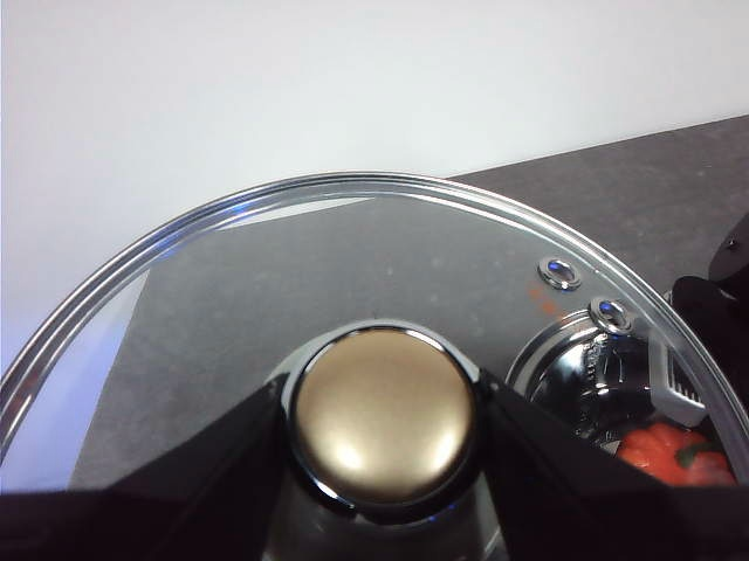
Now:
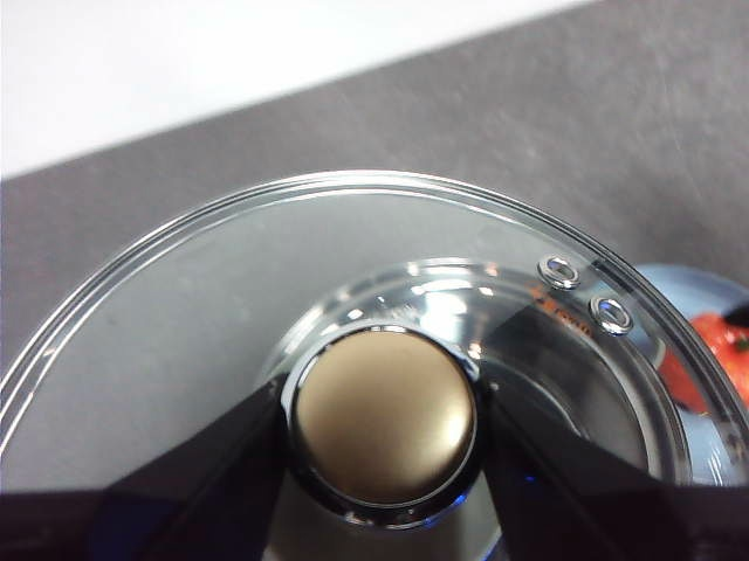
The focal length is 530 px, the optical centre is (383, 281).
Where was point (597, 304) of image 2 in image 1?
moved
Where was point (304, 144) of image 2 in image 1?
[544, 202]
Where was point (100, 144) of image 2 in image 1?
hidden
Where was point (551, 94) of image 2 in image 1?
out of view
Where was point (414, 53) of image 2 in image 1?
[659, 133]
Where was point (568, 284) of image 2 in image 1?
moved
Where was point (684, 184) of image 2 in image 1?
out of view
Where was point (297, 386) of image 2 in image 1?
moved
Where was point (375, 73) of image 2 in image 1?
[616, 148]
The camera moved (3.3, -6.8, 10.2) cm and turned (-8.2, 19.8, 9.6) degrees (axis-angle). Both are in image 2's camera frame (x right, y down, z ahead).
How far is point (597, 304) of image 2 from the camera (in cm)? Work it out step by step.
Same point in image 1: it moved, so can't triangulate
Depth ≈ 17.6 cm
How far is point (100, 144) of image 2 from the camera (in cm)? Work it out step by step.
Same point in image 1: hidden, so can't triangulate
Depth ≈ 70.1 cm
